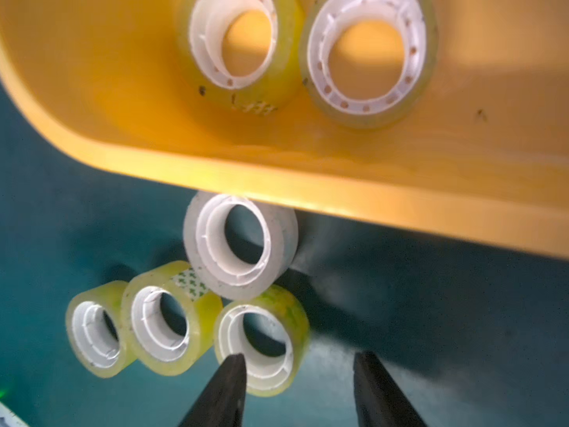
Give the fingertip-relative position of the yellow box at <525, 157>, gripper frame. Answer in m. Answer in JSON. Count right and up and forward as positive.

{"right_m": 0.076, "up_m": 0.069, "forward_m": 0.025}

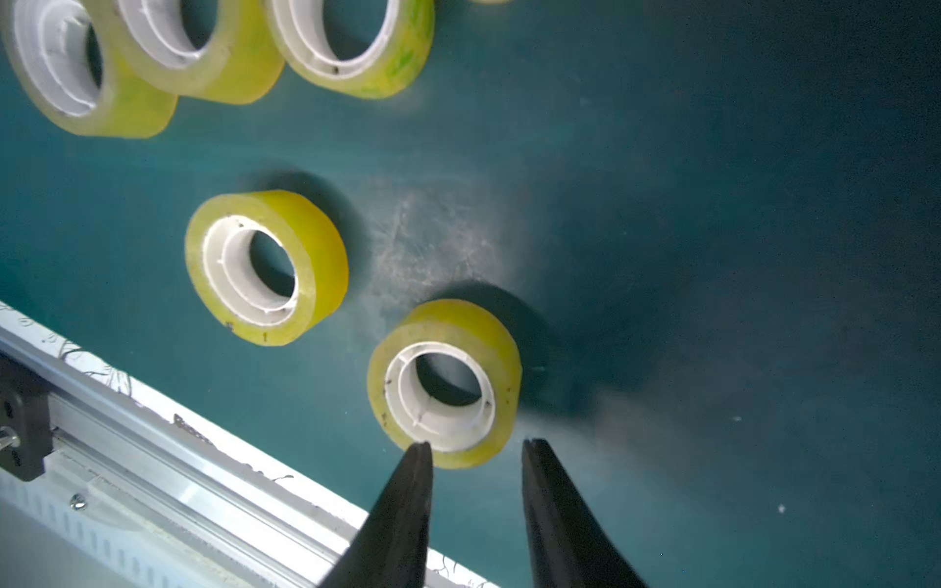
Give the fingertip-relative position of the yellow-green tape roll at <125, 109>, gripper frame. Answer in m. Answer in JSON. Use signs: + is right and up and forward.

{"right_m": -0.113, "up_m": 0.088, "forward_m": 0.056}

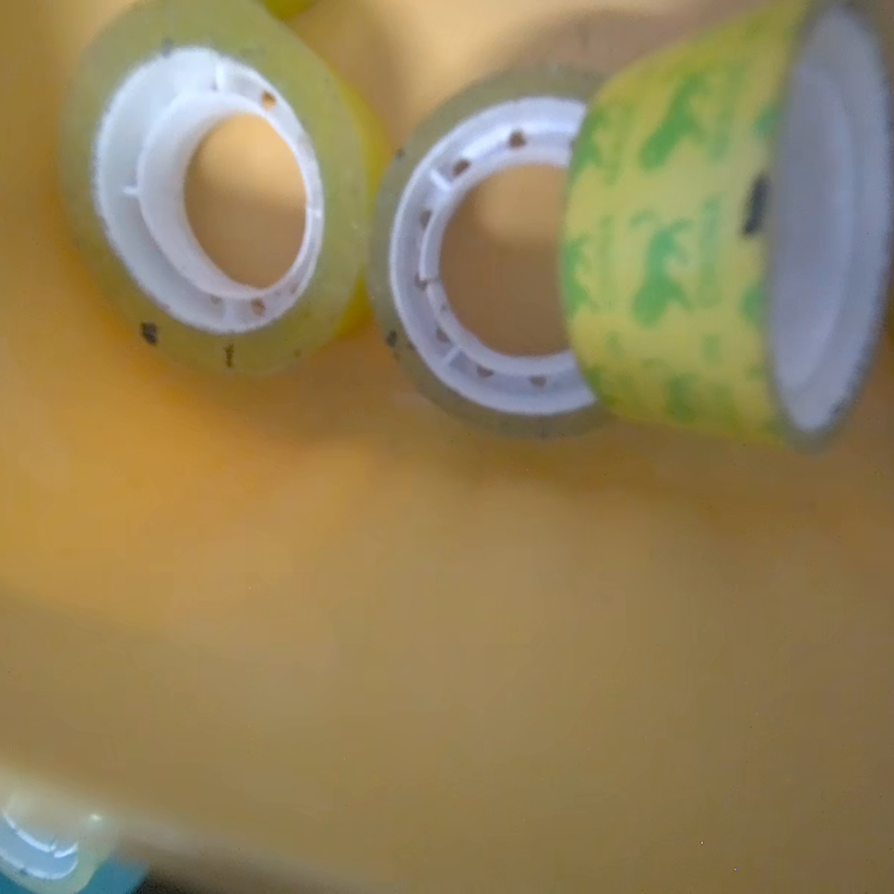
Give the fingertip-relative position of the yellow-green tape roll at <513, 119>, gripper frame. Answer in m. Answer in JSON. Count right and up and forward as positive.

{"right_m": 0.014, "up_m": 0.093, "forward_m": 0.016}

